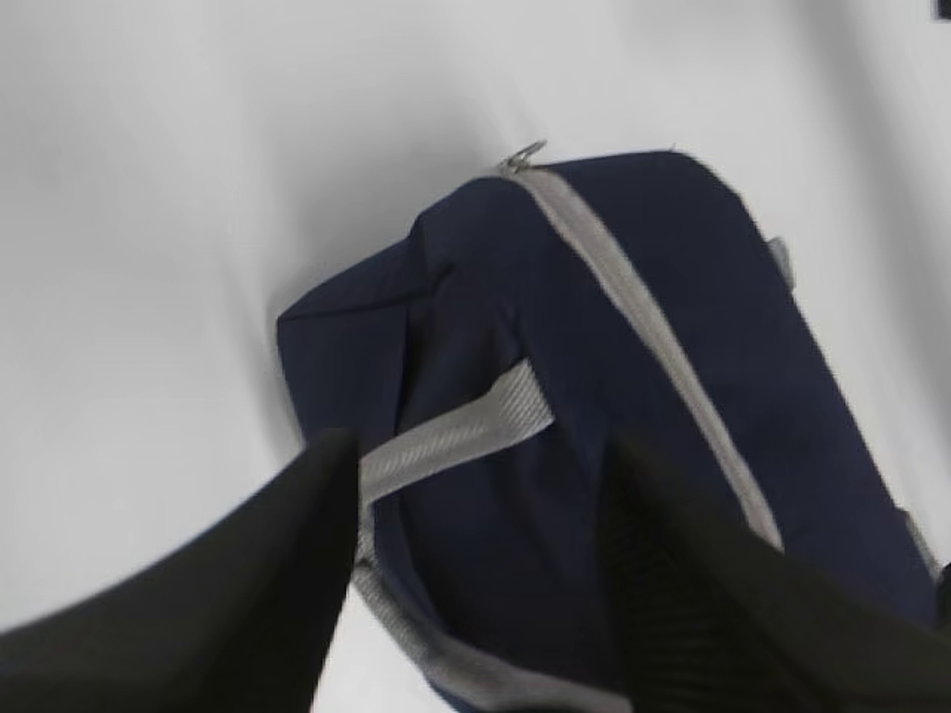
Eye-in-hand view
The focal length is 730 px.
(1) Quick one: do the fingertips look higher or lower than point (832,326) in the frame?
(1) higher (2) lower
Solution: 2
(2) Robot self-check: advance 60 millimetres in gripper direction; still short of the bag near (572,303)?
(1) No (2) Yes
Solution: 2
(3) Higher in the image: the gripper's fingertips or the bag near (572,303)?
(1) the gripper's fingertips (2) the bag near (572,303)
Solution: 2
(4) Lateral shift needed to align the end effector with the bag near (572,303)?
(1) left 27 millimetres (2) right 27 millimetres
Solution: 2
